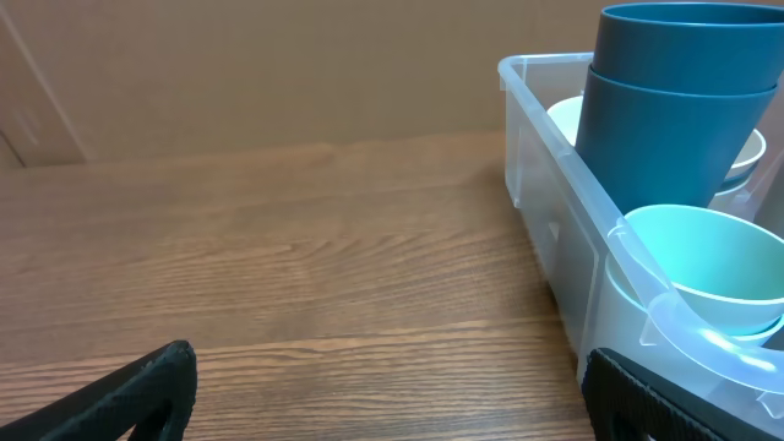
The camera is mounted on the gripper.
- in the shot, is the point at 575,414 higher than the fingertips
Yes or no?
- no
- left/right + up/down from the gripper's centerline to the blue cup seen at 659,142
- right: 14.0 cm, up: 1.8 cm
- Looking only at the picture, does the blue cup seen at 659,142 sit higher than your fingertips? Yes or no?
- yes
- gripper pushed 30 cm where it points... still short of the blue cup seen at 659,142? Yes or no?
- no
